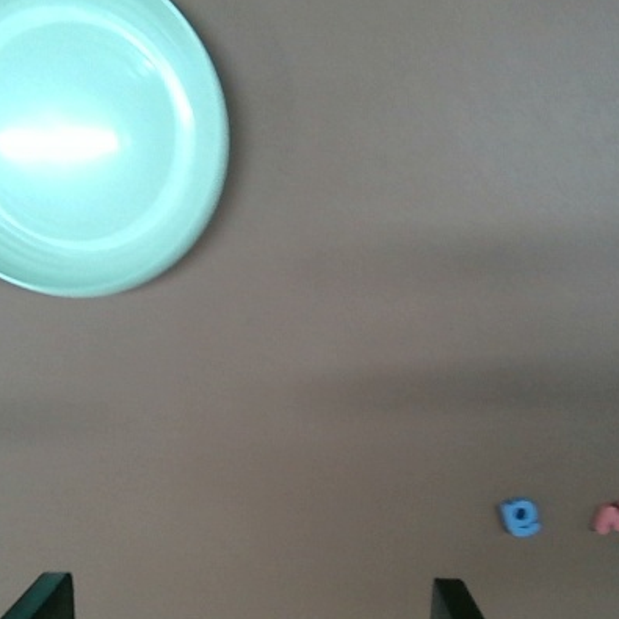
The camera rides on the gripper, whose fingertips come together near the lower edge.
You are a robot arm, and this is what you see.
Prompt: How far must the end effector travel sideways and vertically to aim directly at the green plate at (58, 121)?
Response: 5.5 inches to the left / 8.1 inches up.

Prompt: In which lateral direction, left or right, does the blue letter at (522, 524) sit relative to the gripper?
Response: Right.

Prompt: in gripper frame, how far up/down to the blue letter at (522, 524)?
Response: 3.3 inches down.

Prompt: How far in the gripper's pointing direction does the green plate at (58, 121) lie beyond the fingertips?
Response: 9.4 inches.

